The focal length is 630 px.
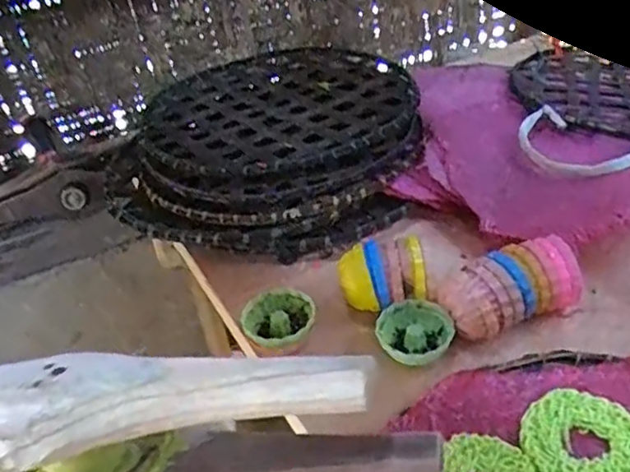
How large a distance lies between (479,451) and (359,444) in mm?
215

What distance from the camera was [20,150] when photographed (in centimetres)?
94.6

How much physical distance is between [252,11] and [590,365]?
76.3 centimetres

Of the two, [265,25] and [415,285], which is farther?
[265,25]

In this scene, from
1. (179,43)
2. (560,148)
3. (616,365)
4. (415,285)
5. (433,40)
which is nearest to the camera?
(616,365)

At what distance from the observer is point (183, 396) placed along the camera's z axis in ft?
0.786

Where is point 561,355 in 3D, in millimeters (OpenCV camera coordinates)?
(191, 93, 490)

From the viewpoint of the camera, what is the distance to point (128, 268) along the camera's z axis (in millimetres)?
1048

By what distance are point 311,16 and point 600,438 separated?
82.0 centimetres

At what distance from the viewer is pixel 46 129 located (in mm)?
947

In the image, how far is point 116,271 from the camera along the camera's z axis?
3.421 feet

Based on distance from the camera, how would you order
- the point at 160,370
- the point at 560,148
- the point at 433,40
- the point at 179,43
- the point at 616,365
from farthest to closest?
the point at 433,40 > the point at 179,43 > the point at 560,148 > the point at 616,365 > the point at 160,370

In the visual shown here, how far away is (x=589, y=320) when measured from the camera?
0.531 metres

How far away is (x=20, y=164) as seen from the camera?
96.9 centimetres

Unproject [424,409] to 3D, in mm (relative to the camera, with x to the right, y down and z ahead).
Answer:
(81, 128, 467)

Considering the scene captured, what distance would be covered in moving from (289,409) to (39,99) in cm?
84.9

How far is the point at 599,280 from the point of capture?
1.848ft

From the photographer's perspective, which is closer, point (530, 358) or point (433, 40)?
point (530, 358)

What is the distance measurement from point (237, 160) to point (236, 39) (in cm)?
40.5

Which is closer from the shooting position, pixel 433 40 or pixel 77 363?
pixel 77 363

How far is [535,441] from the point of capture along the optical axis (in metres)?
0.436

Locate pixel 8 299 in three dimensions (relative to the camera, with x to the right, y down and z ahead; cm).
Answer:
(-47.2, 9.8, 97.5)

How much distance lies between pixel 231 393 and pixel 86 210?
2.550ft
